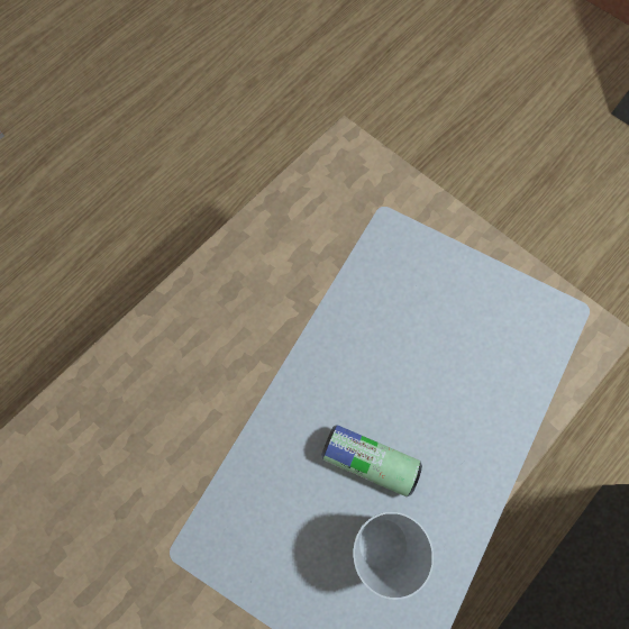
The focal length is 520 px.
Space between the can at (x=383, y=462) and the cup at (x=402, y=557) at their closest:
1.2 inches
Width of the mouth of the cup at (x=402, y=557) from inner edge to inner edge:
3.5 inches
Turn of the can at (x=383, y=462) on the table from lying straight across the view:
23°
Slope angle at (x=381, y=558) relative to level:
0°
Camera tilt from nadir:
19°
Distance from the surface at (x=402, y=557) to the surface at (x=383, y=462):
5.3 inches
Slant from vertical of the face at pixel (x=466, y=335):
90°
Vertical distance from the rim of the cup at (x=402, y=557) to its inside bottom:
4.6 inches
